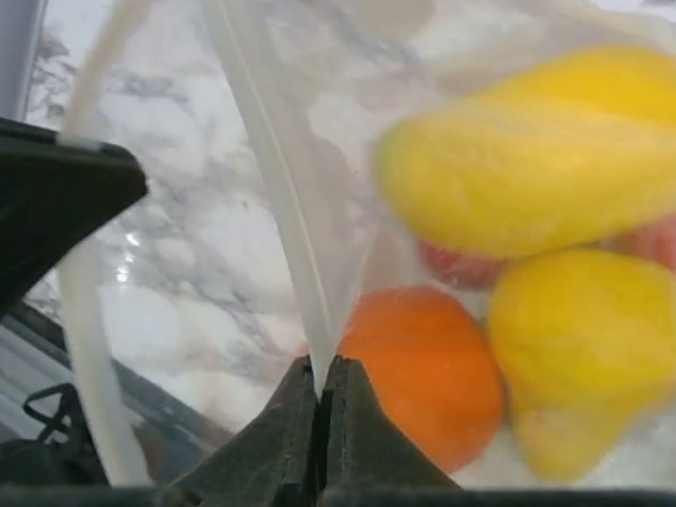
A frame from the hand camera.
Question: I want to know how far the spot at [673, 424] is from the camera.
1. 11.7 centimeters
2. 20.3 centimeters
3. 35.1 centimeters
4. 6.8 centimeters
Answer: 3

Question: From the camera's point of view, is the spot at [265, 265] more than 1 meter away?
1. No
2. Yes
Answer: 1

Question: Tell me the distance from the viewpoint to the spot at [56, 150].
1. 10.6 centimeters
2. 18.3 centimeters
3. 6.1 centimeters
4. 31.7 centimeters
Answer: 2

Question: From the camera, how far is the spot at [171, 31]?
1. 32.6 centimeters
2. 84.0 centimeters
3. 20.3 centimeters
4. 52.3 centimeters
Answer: 4

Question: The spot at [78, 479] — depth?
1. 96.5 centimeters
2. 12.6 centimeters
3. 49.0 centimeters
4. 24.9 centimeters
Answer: 3

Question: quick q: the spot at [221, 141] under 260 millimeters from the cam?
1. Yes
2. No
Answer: 2

